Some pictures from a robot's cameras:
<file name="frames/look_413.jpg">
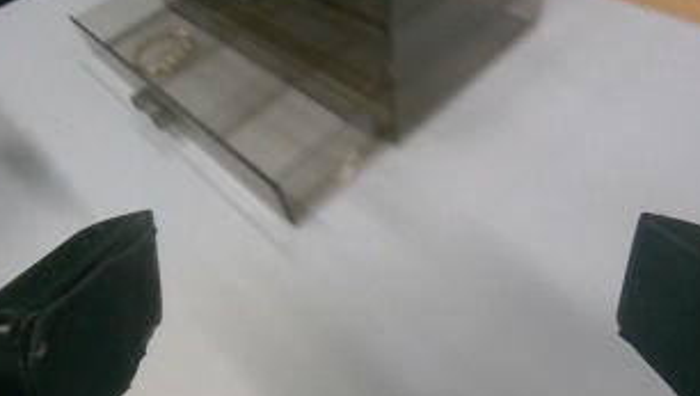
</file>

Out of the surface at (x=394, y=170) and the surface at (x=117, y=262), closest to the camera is the surface at (x=117, y=262).
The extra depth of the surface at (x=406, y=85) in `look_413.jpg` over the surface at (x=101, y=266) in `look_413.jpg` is 17.1cm.
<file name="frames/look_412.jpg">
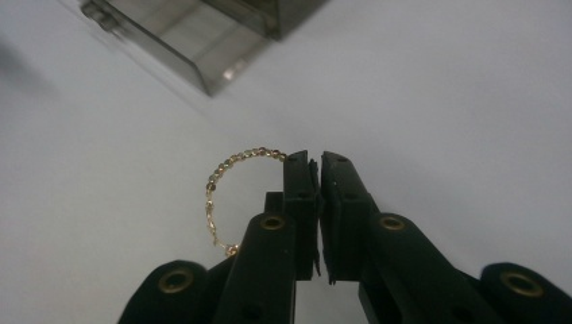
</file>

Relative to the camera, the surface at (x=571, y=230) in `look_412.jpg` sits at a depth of 15.1cm.
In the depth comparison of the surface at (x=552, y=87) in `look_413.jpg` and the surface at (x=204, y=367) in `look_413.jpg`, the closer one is the surface at (x=204, y=367) in `look_413.jpg`.
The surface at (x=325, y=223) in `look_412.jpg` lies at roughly 8.8cm from the camera.
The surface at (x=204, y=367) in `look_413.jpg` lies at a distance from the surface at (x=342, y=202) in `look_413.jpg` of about 9.8cm.
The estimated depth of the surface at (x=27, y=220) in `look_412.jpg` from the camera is 16.7cm.
